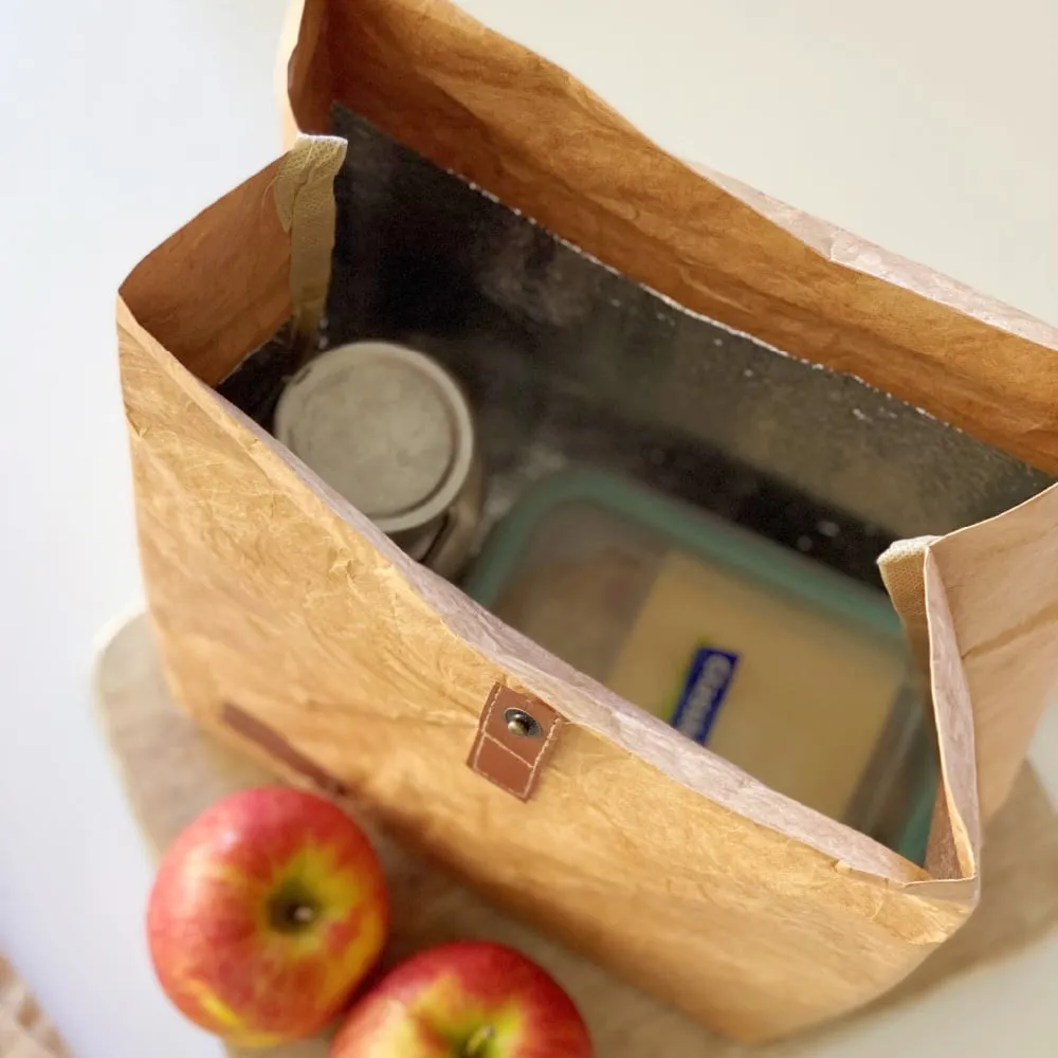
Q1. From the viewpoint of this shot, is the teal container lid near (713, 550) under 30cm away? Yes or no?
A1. No

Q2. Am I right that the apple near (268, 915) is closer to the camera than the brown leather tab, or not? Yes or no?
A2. No

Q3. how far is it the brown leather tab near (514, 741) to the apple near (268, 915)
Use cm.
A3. 12.7cm

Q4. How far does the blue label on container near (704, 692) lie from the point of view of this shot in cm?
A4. 62.5cm

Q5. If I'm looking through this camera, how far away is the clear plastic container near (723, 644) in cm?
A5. 63.3cm

